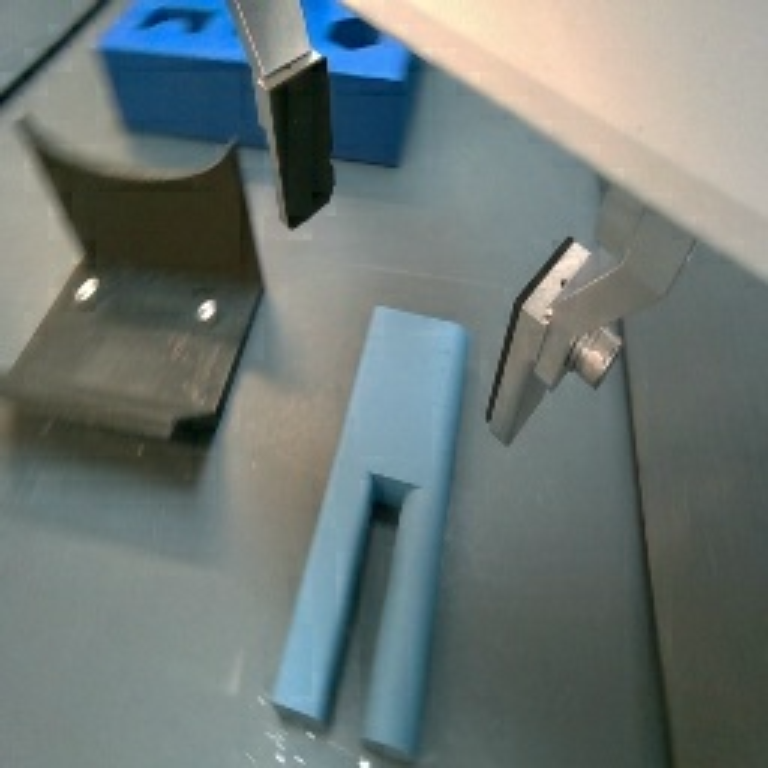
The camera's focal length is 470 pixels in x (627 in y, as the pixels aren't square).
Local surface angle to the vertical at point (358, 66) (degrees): 89
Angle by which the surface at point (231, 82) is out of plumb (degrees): 0
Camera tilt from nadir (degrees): 38
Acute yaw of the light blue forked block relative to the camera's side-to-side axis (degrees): 77
